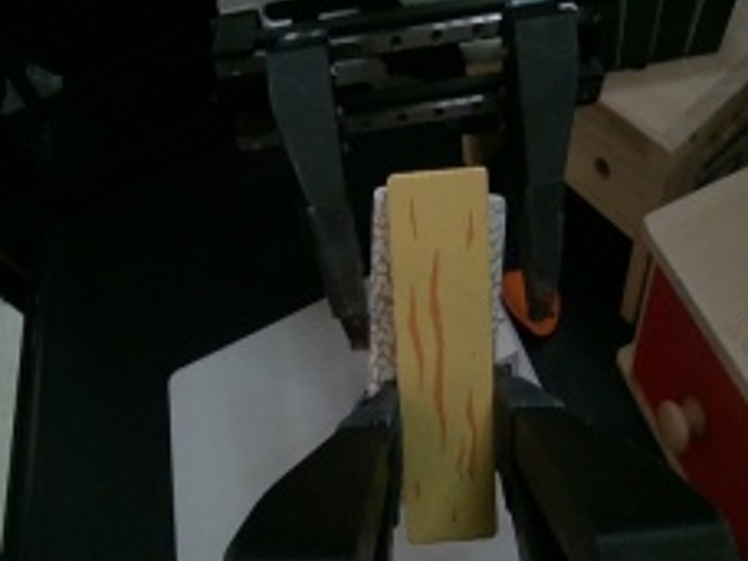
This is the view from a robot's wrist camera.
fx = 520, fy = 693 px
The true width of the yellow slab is 0.023 m.
